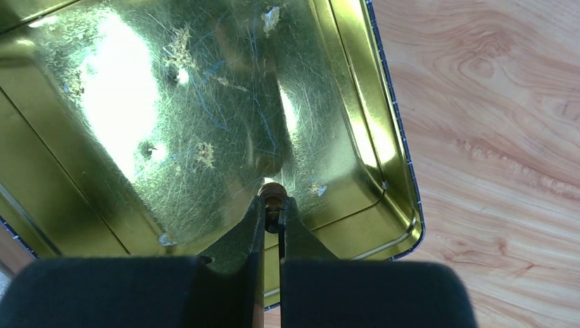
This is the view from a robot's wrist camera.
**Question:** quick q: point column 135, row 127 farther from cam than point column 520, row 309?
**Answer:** nope

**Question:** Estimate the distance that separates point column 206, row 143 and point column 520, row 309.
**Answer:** It's about 30.4 cm.

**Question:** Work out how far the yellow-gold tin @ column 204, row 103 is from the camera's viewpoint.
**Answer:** Estimated at 16.8 cm.

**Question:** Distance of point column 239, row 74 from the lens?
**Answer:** 16.5 cm or so.

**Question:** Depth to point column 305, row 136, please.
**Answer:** Close to 18.2 cm.

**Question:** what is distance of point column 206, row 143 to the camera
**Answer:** Its depth is about 17.6 cm.

